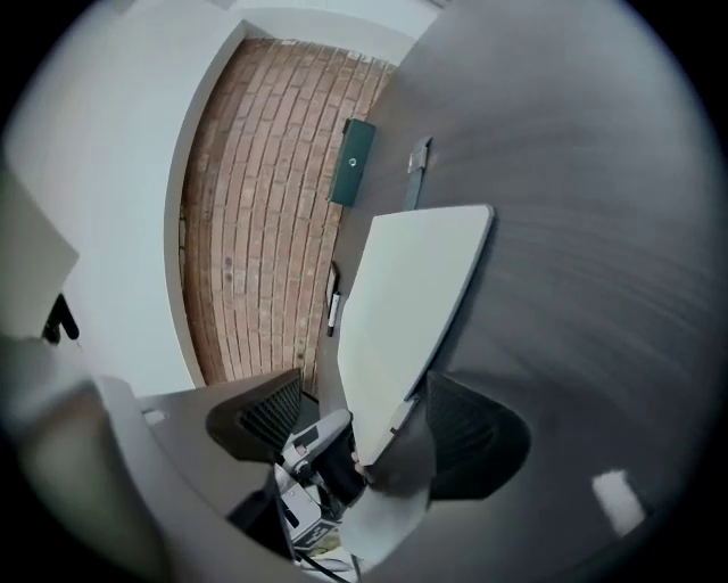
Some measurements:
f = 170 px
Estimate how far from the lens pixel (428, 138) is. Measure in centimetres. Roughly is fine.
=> 14
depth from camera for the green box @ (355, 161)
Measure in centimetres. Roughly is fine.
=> 40
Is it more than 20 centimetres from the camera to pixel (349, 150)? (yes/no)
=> Yes
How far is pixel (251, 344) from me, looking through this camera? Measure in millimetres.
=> 767
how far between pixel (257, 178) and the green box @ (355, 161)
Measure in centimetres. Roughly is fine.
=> 41
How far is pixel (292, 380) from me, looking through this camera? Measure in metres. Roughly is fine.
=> 0.07
